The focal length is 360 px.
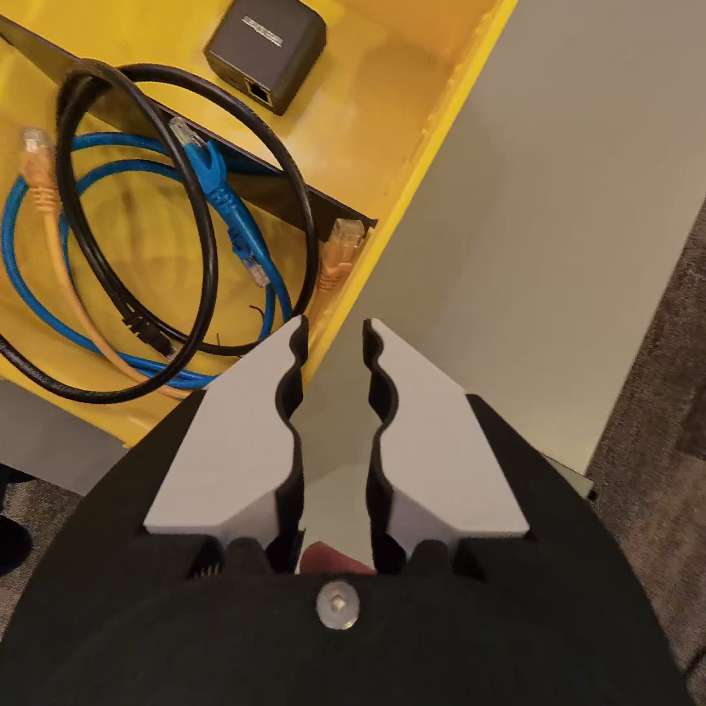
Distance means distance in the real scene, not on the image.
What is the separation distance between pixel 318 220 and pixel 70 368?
154mm

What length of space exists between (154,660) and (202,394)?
0.187ft

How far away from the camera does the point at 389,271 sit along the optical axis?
232 millimetres

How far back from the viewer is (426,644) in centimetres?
4.6

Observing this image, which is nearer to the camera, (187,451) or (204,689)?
(204,689)

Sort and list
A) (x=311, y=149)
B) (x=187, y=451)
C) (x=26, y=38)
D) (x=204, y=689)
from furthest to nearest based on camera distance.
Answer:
(x=311, y=149)
(x=26, y=38)
(x=187, y=451)
(x=204, y=689)

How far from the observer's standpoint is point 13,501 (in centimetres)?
91.8

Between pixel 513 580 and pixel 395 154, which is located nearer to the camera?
pixel 513 580

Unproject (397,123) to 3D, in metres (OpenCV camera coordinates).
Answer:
(0.026, -0.141, 0.223)

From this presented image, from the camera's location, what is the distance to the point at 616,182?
23.6 cm

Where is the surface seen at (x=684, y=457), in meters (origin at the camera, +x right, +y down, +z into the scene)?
(0.841, 0.265, 0.965)

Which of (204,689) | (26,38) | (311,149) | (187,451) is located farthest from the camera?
(311,149)

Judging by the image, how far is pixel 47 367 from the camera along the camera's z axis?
0.588 ft

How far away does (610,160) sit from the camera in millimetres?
235

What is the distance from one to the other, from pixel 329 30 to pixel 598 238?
0.689 feet

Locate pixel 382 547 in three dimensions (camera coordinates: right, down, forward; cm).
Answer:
(1.8, 12.5, 23.3)

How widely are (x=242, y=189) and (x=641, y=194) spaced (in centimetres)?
24.3

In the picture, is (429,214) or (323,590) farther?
(429,214)

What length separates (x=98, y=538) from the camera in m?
0.06

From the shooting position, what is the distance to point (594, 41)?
0.763ft

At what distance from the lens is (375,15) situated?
0.21 metres

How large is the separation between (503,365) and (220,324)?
183 mm

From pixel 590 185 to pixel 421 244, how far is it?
0.363 feet
